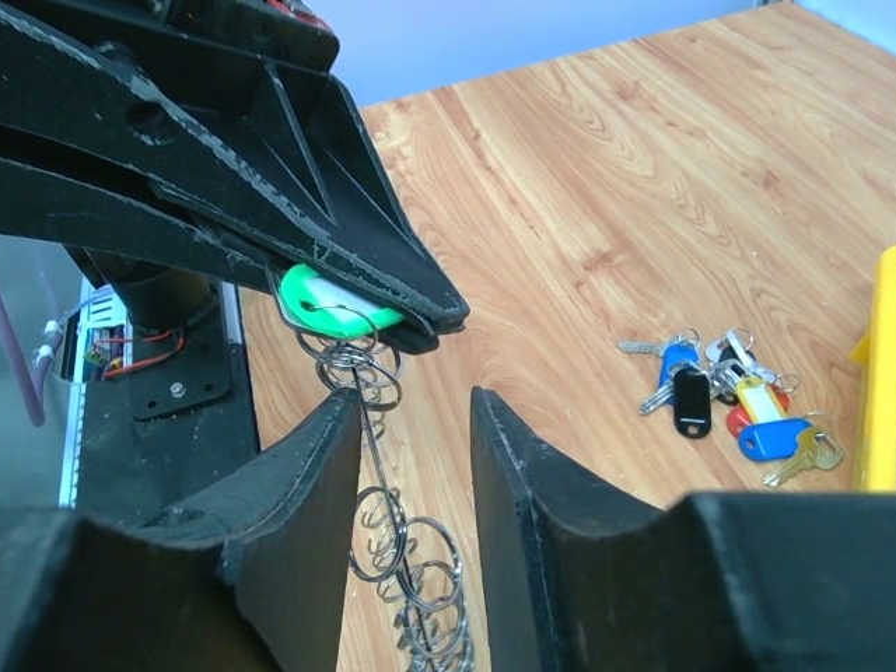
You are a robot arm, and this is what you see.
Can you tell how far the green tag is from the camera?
Approximately 5.1 inches.
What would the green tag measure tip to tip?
Approximately 0.9 inches.
